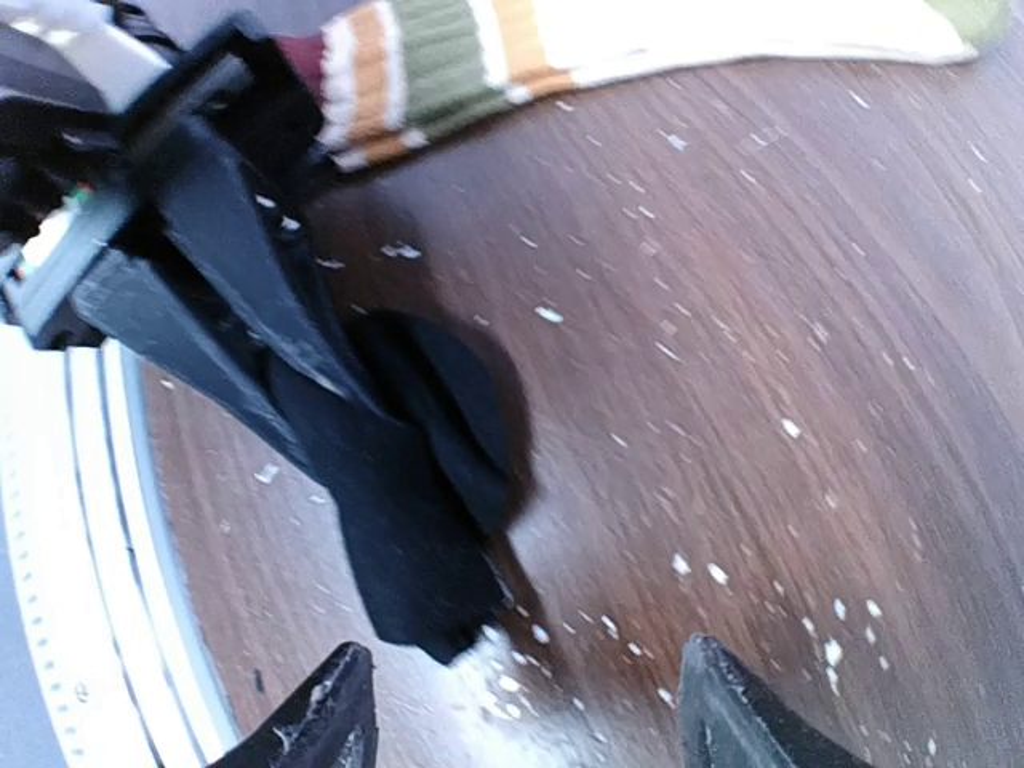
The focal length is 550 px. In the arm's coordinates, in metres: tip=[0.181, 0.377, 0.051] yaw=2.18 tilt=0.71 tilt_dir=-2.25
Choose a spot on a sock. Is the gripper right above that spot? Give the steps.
Sock: pixel (418, 71)
Where the gripper would land: (565, 631)
Gap right in the picture ~ -0.041 m
Gap up in the picture ~ 0.181 m
Picture right, in the arm's axes = (cos(yaw), sin(yaw)) = (cos(2.18), sin(2.18)) = (-0.572, 0.820)
Picture up, in the arm's axes = (-sin(yaw), cos(yaw)) = (-0.820, -0.572)
Move = gap right * picture right + gap up * picture up = -0.041 * (-0.572, 0.820) + 0.181 * (-0.820, -0.572) = (-0.125, -0.137) m
New position = tip + move = (0.181, 0.377) + (-0.125, -0.137) = (0.056, 0.240) m
Distance to move = sqrt((-0.125)**2 + (-0.137)**2) = 0.185 m
Lined up (within 0.02 m)? 0.185 >= 0.02, so no
